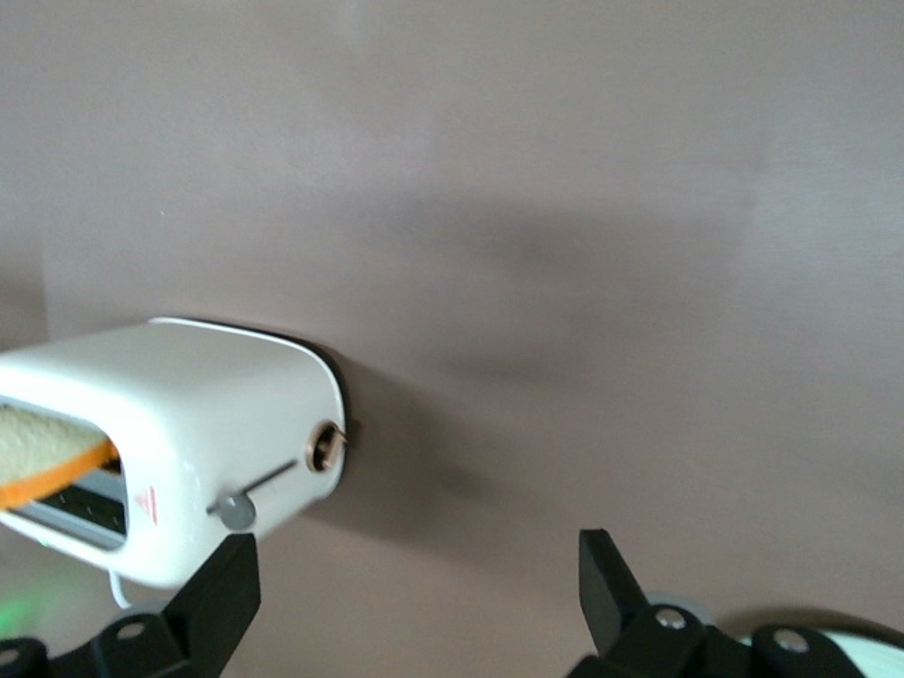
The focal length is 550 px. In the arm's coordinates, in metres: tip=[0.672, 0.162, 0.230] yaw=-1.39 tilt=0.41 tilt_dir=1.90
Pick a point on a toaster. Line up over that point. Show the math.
Toaster: pixel (184, 411)
Going straight down, the gripper lands at: (580, 358)
Gap right in the picture ≈ -0.200 m
Gap up in the picture ≈ -0.015 m
Picture right, in the arm's axes = (cos(yaw), sin(yaw)) = (cos(-1.39), sin(-1.39)) = (0.180, -0.984)
Picture up, in the arm's axes = (-sin(yaw), cos(yaw)) = (0.984, 0.180)
Move = gap right × picture right + gap up × picture up = -0.200 × (0.180, -0.984) + (-0.015) × (0.984, 0.180) = (-0.051, 0.194) m
Target = tip + move = (0.672, 0.162) + (-0.051, 0.194) = (0.621, 0.356) m
Distance to move = √((-0.051)² + 0.194²) = 0.201 m
Already lined up (within 0.02 m)? 0.201 ≥ 0.02, so no
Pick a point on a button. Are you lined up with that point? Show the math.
Button: pixel (239, 510)
Going straight down, the gripper lands at: (580, 358)
Gap right in the picture ≈ -0.165 m
Gap up in the picture ≈ -0.070 m
Picture right, in the arm's axes = (cos(yaw), sin(yaw)) = (cos(-1.39), sin(-1.39)) = (0.180, -0.984)
Picture up, in the arm's axes = (-sin(yaw), cos(yaw)) = (0.984, 0.180)
Move = gap right × picture right + gap up × picture up = -0.165 × (0.180, -0.984) + (-0.070) × (0.984, 0.180) = (-0.099, 0.150) m
Target = tip + move = (0.672, 0.162) + (-0.099, 0.150) = (0.573, 0.312) m
Distance to move = √((-0.099)² + 0.150²) = 0.180 m
Lined up (within 0.02 m)? 0.180 ≥ 0.02, so no
